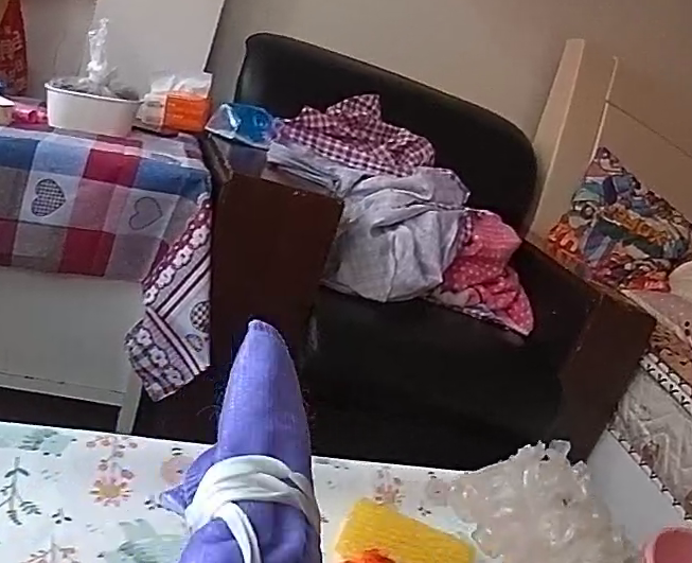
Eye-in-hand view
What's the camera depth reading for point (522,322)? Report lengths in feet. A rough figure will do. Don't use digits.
four feet
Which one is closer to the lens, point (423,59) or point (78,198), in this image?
point (78,198)
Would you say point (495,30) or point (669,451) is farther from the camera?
point (495,30)
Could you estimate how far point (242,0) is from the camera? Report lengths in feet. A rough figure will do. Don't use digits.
five feet
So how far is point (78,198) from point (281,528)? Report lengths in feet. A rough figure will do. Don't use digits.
three feet
